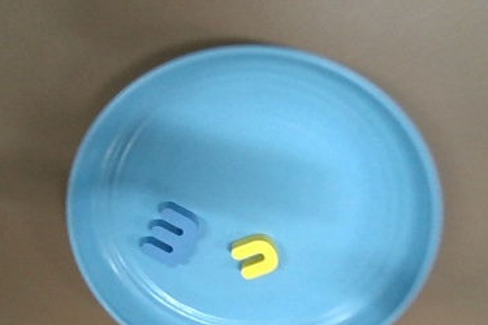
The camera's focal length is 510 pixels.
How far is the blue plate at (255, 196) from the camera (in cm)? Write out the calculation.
Actual span ≈ 19.6 cm
Edge pixels: (67, 209), (441, 209)
Span in pixels = 441 − 67 = 374 px
Distance = focal length × actual span ÷ span in pixels = 510 × 19.6 ÷ 374 = 26.7 cm
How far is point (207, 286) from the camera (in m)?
0.302
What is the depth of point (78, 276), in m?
0.313
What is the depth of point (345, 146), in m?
0.260
